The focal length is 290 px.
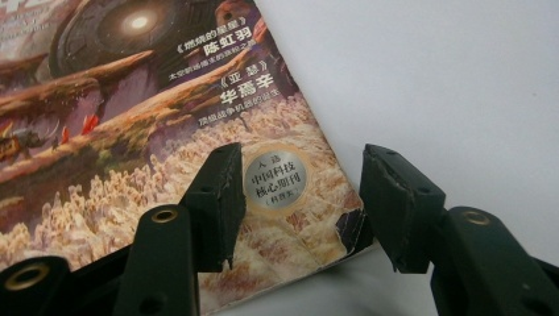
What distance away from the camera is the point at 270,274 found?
0.311 feet

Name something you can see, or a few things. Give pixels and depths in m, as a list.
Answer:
- round silver sticker (276, 179): 0.111 m

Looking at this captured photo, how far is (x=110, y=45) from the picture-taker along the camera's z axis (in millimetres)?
158

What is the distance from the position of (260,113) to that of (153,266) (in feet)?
0.28

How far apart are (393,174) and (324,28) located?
10.7cm

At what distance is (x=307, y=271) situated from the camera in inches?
3.73

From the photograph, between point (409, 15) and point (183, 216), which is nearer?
point (183, 216)

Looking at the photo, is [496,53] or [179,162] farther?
[496,53]

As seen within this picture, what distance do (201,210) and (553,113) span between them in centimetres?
14.9

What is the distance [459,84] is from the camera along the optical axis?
13.3 cm

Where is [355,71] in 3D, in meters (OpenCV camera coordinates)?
(0.037, -0.042, 0.140)

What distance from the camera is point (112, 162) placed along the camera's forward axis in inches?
4.78

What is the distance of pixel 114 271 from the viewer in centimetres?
6.4

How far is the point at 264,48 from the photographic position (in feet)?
0.47

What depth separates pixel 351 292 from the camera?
0.10 metres

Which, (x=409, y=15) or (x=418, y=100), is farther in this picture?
(x=409, y=15)

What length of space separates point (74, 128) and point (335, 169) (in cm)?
12.0

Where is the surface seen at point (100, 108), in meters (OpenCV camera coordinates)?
(-0.085, -0.024, 0.136)
